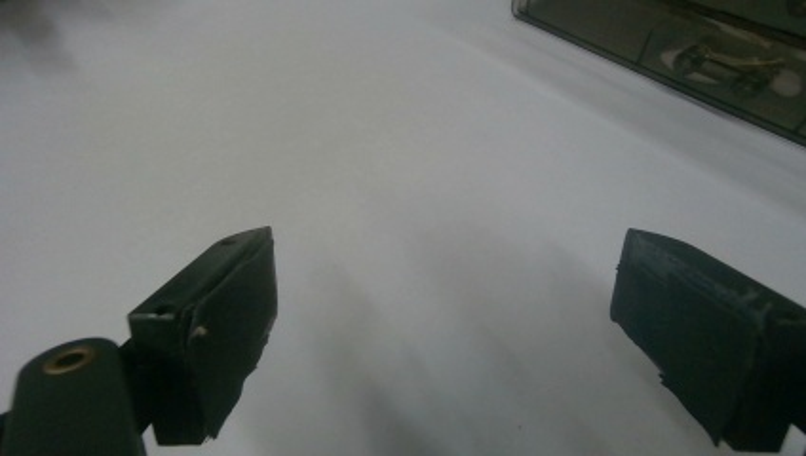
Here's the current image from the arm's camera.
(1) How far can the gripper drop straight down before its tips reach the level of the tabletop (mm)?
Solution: 34mm.
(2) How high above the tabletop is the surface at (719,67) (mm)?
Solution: 16mm.
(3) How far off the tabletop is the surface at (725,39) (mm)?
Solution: 27mm.
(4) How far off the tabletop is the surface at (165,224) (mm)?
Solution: 0mm.
